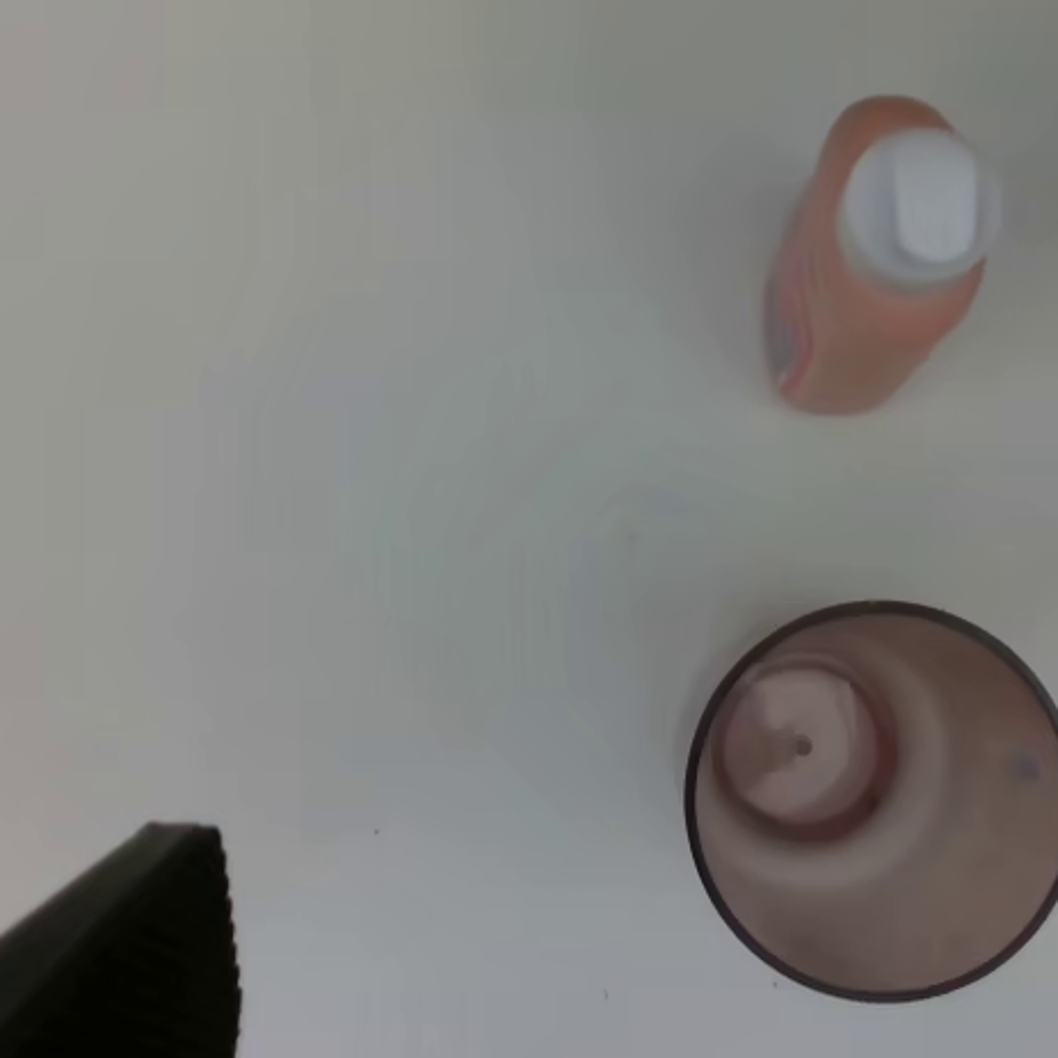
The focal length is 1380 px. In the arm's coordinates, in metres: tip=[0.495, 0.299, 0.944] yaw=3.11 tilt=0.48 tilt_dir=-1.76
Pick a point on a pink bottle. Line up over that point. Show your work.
Pink bottle: at (883, 259)
Spot straight below the gripper: (584, 708)
Gap right in the picture ~ 0.047 m
Gap up in the picture ~ 0.083 m
Picture right, in the arm's axes = (cos(yaw), sin(yaw)) = (cos(3.11), sin(3.11)) = (-1.000, 0.032)
Picture up, in the arm's axes = (-sin(yaw), cos(yaw)) = (-0.032, -1.000)
Move = gap right * picture right + gap up * picture up = 0.047 * (-1.000, 0.032) + 0.083 * (-0.032, -1.000) = (-0.050, -0.081) m
Goal = tip + move = (0.495, 0.299) + (-0.050, -0.081) = (0.445, 0.218) m
Length of the move = sqrt((-0.050)**2 + (-0.081)**2) = 0.095 m
Lined up to begin with (within 0.02 m)? 0.095 >= 0.02, so no
